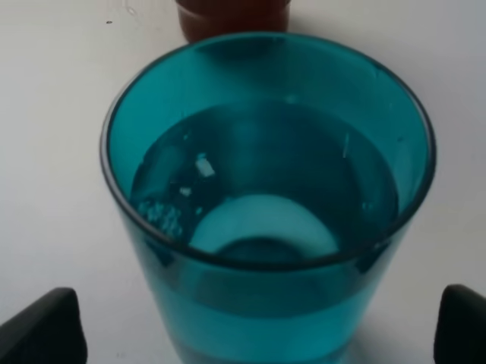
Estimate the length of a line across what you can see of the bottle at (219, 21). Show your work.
Actual span ≈ 6.5 cm
Opposite edges: (180, 21), (288, 21)
Apparent span = 288 - 180 = 108 px
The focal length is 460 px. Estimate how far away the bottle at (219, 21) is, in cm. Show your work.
Distance = focal length * actual span / apparent span = 460 * 6.5 / 108 = 27.7 cm
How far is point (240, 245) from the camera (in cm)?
17.3
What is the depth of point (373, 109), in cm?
11.7
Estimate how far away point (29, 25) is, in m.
0.30
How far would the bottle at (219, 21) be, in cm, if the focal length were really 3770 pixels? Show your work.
Distance = focal length * actual span / apparent span = 3770 * 6.5 / 108 = 226.9 cm
